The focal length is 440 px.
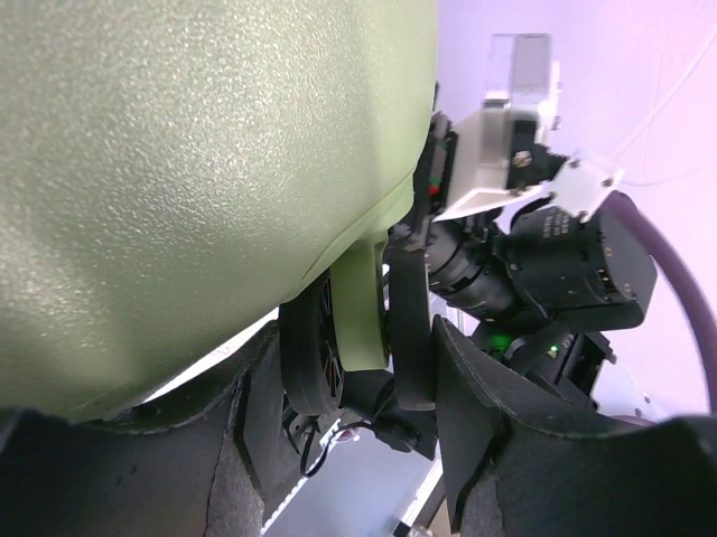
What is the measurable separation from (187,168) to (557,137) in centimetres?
55.1

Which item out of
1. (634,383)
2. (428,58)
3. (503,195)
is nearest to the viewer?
(428,58)

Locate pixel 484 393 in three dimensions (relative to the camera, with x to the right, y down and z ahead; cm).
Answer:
(2.3, 2.3, 8.3)

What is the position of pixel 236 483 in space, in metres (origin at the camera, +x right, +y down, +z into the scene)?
(-0.023, 0.039, 0.079)

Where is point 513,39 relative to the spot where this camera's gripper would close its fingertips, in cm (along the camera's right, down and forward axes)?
(6.0, -10.9, 2.0)

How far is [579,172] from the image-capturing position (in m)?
0.17

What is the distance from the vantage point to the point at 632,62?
0.45 meters

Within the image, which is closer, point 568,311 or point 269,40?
point 269,40

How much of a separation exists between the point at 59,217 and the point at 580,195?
0.17 metres

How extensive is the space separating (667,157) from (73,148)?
1.871ft

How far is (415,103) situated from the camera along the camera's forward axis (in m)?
0.11

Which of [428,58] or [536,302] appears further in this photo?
[536,302]

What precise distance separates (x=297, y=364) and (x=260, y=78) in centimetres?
8.0

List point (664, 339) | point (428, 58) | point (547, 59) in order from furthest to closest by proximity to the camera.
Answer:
1. point (664, 339)
2. point (547, 59)
3. point (428, 58)

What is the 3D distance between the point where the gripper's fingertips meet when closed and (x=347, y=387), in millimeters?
382

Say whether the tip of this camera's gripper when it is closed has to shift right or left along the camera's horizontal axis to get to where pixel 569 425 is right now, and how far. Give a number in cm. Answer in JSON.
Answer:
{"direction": "right", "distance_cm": 3.0}

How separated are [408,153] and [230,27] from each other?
61 mm

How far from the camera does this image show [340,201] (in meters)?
0.10

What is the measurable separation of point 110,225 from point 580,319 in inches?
9.42

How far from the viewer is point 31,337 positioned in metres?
0.07

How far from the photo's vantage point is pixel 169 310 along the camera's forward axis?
3.22 inches

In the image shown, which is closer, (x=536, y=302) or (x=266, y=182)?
(x=266, y=182)

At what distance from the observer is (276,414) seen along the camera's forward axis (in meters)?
0.11

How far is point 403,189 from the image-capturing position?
0.419ft

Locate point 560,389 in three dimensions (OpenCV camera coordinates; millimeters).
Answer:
(119, 73, 265)

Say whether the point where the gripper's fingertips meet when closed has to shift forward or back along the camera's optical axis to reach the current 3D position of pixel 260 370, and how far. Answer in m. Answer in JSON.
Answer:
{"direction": "back", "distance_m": 0.051}

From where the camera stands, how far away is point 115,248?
0.227ft
